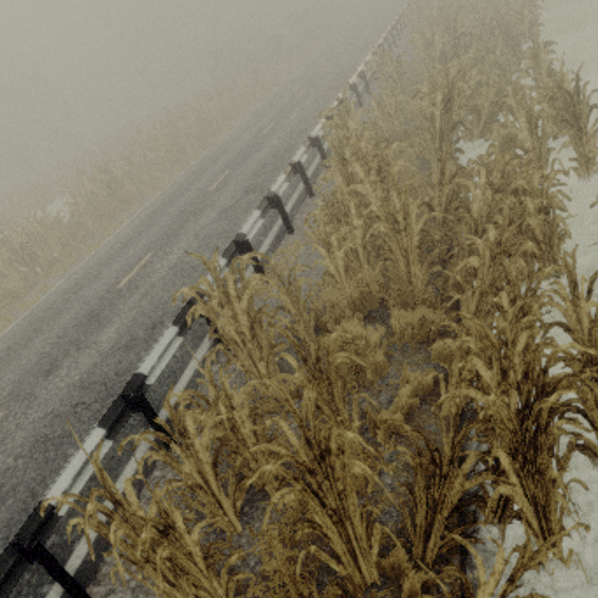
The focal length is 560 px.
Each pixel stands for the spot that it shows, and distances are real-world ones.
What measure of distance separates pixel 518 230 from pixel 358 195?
8.55 ft

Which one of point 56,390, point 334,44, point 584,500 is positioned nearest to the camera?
point 584,500

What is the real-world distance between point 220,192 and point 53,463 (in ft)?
35.6

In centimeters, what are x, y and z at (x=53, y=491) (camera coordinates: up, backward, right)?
(-191, -534, -243)

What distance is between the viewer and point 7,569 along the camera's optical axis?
184 inches

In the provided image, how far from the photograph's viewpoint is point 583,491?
4.83 metres

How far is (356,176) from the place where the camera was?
856 cm

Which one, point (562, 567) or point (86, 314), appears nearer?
point (562, 567)

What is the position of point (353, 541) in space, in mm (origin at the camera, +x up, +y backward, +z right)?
(-1763, -4007, 384)

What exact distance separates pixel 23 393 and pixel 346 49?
1283 inches

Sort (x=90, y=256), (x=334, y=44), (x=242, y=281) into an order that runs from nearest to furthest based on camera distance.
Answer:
(x=242, y=281), (x=90, y=256), (x=334, y=44)

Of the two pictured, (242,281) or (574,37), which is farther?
(574,37)

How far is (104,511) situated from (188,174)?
19386 millimetres

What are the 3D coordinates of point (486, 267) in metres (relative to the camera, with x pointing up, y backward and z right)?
(0.34, -6.41, 2.08)

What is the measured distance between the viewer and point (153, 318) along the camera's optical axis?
33.2ft

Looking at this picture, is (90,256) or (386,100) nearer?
(386,100)

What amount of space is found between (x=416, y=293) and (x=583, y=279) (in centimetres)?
241

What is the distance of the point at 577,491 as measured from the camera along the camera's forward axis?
4.85 m

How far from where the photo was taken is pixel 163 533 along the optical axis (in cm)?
397
